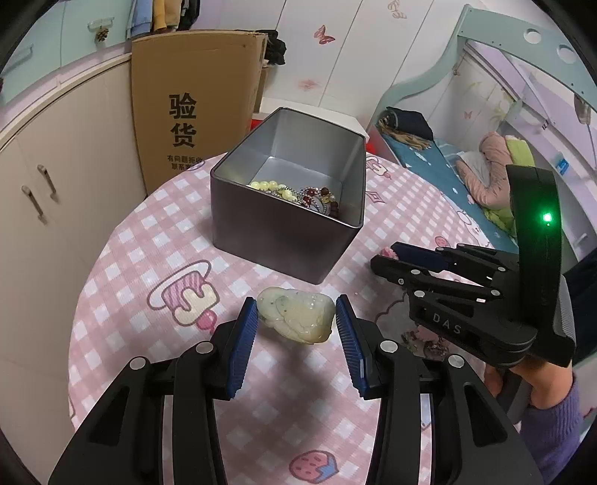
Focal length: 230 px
- what is distance of the grey metal tin located at x=290, y=238 to the camera
Answer in cm. Round it. Return JSON.
- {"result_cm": 14}
- From where this photo was taken, how far away is the round desk located at x=122, y=261? Answer in cm. Round it. Return JSON.
- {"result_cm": 14}
- How far away from the viewer does point x=162, y=357 sit? Answer in cm. Round it. Return JSON.
- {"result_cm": 12}
- I'd like to know which is nearer the camera: point x=130, y=182 or the pale jade carving located at x=296, y=316. Return JSON.
- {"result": "pale jade carving located at x=296, y=316"}
- Give me the range from the camera to point x=298, y=66. Answer in cm. Round it. Return JSON.
- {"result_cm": 106}
- Find the depth of point x=175, y=76. Answer in cm. Round it. Return JSON.
- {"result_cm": 51}
- Which one's further back, point x=292, y=96 or point x=288, y=259? Return JSON.
- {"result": "point x=292, y=96"}
- So how far is the pale jade carving located at x=296, y=316 from the round desk located at x=122, y=261? Answer in cm. Round it. Return JSON.
- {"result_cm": 14}
